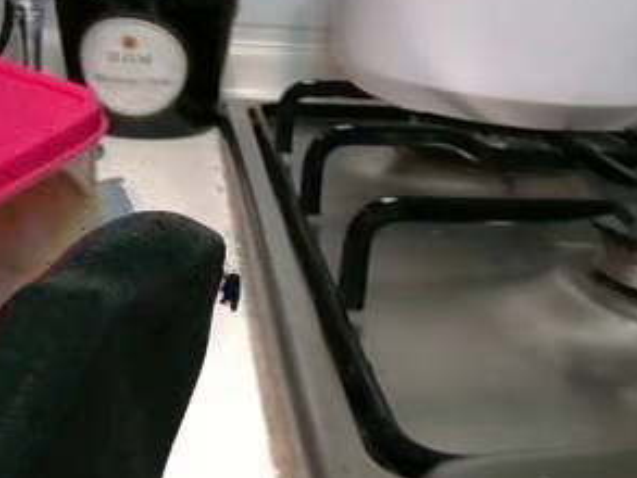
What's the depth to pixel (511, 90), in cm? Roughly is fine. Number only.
37
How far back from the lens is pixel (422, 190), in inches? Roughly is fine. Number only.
16
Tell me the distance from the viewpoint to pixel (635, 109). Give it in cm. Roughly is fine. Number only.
39
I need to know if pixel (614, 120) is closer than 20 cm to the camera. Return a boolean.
False
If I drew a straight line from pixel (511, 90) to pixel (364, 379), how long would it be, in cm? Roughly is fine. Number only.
19
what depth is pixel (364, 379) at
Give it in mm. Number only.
233
